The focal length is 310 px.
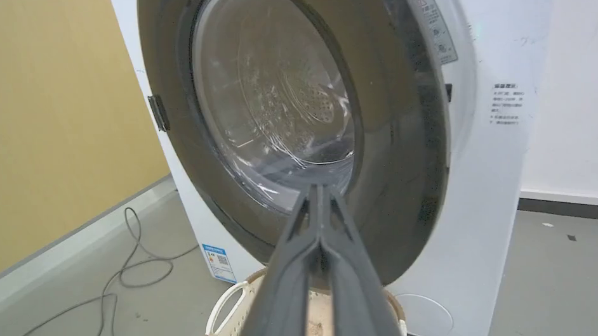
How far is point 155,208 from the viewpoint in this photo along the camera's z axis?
1.247 metres

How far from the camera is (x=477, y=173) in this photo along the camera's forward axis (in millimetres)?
375

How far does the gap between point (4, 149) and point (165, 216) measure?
0.495m

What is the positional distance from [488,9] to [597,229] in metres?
0.807

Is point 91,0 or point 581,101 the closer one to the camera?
point 581,101

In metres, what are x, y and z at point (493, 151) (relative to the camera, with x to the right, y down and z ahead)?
(0.230, -0.020, 0.354)

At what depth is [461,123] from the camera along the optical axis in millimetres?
368

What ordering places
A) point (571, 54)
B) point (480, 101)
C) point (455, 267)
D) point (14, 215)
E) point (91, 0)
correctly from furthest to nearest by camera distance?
point (91, 0), point (14, 215), point (571, 54), point (455, 267), point (480, 101)

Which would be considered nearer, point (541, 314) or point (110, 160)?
point (541, 314)

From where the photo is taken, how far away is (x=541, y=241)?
745 millimetres

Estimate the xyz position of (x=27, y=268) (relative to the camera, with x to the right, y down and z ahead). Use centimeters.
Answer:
(-79.9, 29.6, 91.8)

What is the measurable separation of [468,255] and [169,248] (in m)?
0.866

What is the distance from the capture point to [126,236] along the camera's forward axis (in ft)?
3.585

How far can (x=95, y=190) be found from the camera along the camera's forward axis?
3.492 ft

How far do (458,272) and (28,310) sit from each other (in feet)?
3.497

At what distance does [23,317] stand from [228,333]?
67.5 cm

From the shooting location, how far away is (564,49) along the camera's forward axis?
662 mm

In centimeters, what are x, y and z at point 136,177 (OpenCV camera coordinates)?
(-60.1, 3.8, 118.2)

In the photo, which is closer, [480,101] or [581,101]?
[480,101]

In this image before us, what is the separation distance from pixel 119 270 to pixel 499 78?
3.420ft

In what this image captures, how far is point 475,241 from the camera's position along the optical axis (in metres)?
0.416

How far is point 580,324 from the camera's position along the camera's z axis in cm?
54.3

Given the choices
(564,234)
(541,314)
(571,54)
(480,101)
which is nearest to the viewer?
(480,101)
